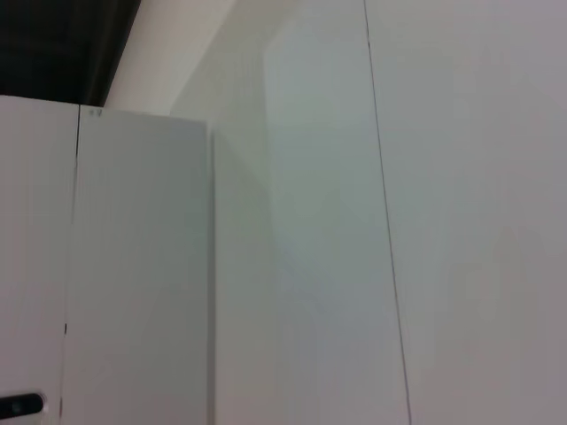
Query: By how much does the camera's distance to the spot at (26, 189) exceed its distance to the spot at (550, 328) in feet? Round it. Write numbers in words.
Result: three feet
Query: So how far is the spot at (550, 328) from the spot at (26, 189) in feet? Round it. Write numbers in words.
Result: four feet
Query: Using depth, how far is the spot at (205, 265) from the spot at (71, 233) in feet? Round it. Write numbers in words.
Result: one foot
Query: Say the depth of the spot at (71, 233). Give it in feet. Round it. Write numbers in words.
Result: five feet
